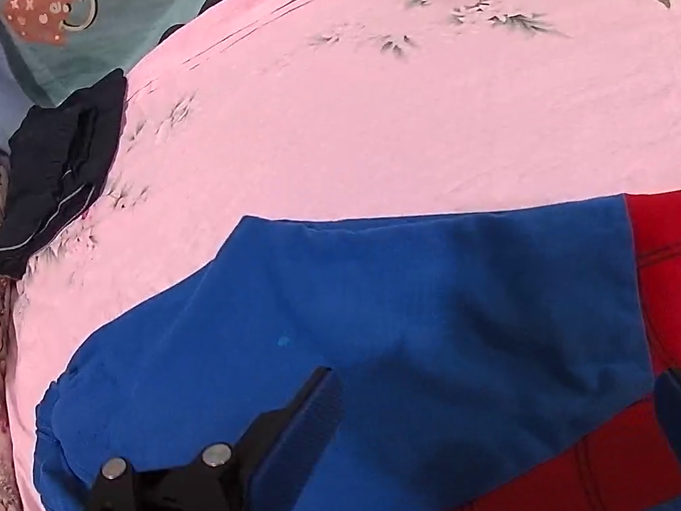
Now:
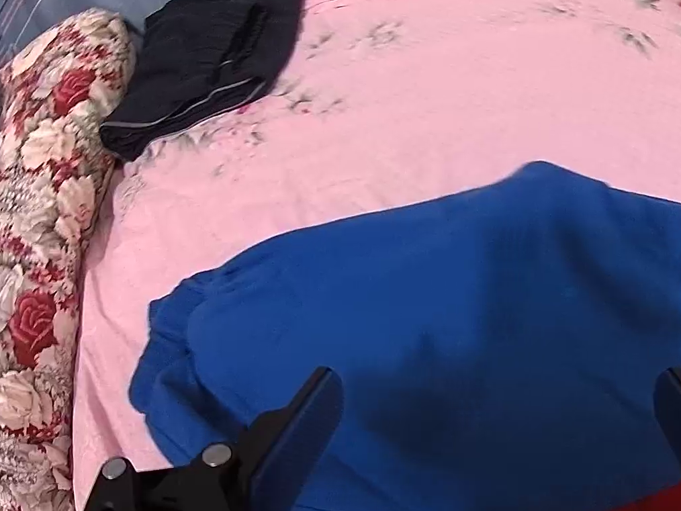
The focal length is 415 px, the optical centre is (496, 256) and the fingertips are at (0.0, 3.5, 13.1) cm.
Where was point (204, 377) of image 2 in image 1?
[71, 463]
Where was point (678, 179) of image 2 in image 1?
[419, 185]
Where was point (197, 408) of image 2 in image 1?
[70, 490]
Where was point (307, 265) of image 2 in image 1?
[121, 353]
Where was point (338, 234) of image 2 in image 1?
[128, 321]
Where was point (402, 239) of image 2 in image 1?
[172, 316]
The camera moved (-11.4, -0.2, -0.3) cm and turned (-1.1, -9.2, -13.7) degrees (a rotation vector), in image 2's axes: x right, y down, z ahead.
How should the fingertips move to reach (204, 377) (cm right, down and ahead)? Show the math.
Match in image 1: (71, 463)
Lens distortion: too large to triangulate
Estimated depth ≈ 17.3 cm
Right of the camera ≈ -15.5 cm
Down from the camera ≈ 6.4 cm
From the fingertips = (right, down, depth) − fingertips = (-15.5, 6.4, 17.3) − (0.0, 3.5, 13.1) = (-15.5, 2.9, 4.2) cm
Between the fingers? no
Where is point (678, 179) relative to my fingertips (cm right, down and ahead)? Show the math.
Match in image 1: (419, 185)
Lens distortion: too large to triangulate
Estimated depth ≈ 24.4 cm
Right of the camera ≈ 11.6 cm
Down from the camera ≈ -4.9 cm
From the fingertips = (right, down, depth) − fingertips = (11.6, -4.9, 24.4) − (0.0, 3.5, 13.1) = (11.6, -8.4, 11.3) cm
Between the fingers? no
